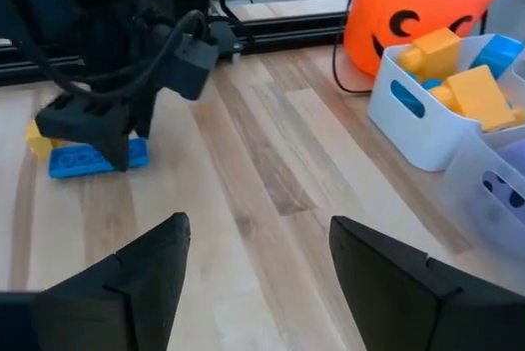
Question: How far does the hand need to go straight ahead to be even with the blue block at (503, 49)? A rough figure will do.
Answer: ~29 cm

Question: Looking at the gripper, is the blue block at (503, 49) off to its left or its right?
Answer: right

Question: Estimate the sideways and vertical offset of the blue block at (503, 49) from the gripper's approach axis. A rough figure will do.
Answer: right 29 cm, up 6 cm

